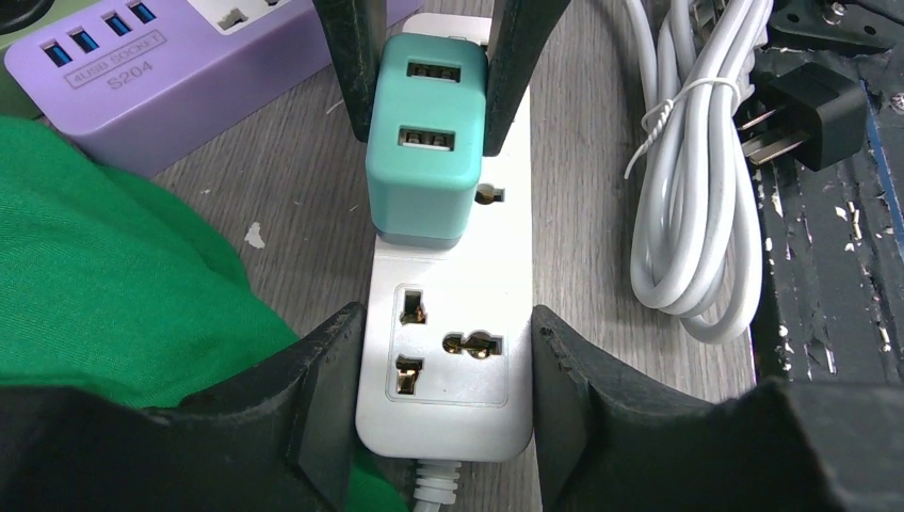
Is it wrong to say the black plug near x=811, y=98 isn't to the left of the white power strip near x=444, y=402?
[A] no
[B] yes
A
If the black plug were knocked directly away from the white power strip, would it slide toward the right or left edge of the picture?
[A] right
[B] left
A
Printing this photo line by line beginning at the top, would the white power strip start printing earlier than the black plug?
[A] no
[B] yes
A
